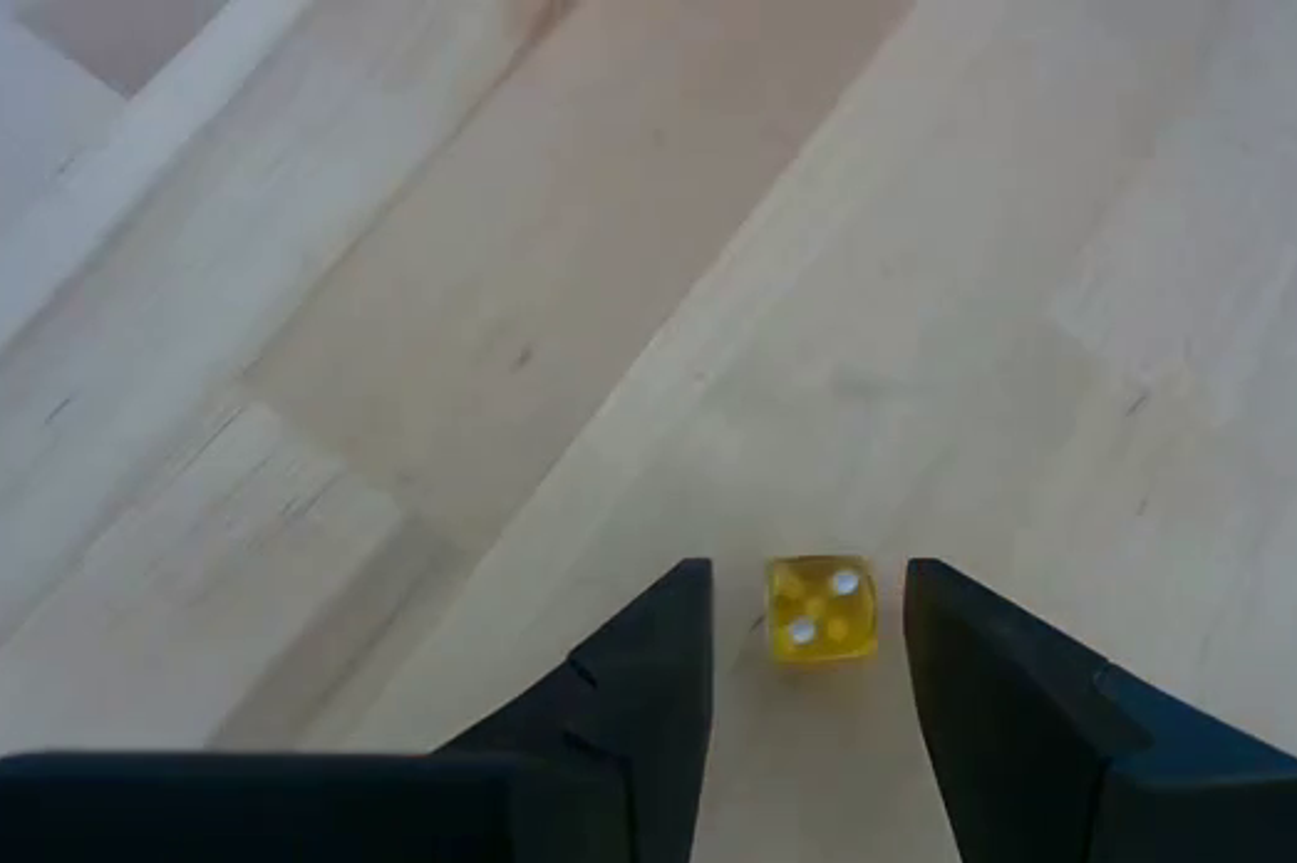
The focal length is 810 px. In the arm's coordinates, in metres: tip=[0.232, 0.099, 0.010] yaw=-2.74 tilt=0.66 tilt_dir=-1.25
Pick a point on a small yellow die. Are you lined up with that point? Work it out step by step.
Small yellow die: at (817, 611)
Going straight down, the gripper lands at: (796, 600)
Error right in the picture ≈ 0.004 m
Error up in the picture ≈ -0.002 m
Picture right, in the arm's axes = (cos(yaw), sin(yaw)) = (cos(-2.74), sin(-2.74)) = (-0.920, -0.391)
Picture up, in the arm's axes = (-sin(yaw), cos(yaw)) = (0.391, -0.920)
Move = error right × picture right + error up × picture up = 0.004 × (-0.920, -0.391) + (-0.002) × (0.391, -0.920) = (-0.004, 0.000) m
New position = tip + move = (0.232, 0.099) + (-0.004, 0.000) = (0.228, 0.099) m
Distance to move = √((-0.004)² + 0.000²) = 0.004 m
Lined up (within 0.02 m)? 0.004 < 0.02, so yes
